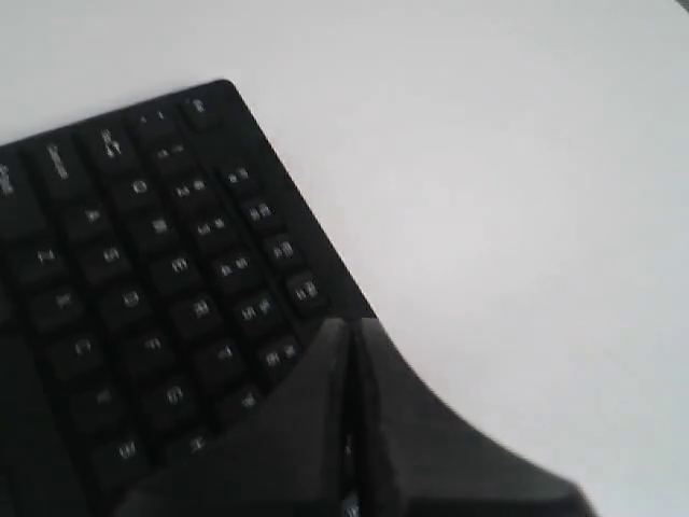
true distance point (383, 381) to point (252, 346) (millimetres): 105
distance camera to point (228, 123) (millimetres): 224
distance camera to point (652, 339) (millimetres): 248
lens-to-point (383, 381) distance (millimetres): 87
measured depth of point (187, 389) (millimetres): 174
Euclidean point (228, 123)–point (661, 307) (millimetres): 220
